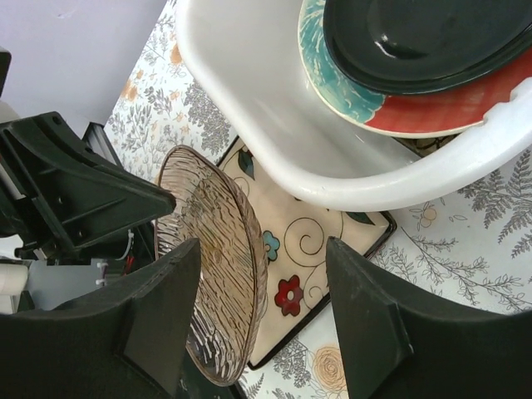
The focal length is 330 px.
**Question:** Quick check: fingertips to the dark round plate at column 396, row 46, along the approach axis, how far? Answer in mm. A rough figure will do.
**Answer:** 137

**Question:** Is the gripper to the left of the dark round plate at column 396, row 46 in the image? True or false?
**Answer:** True

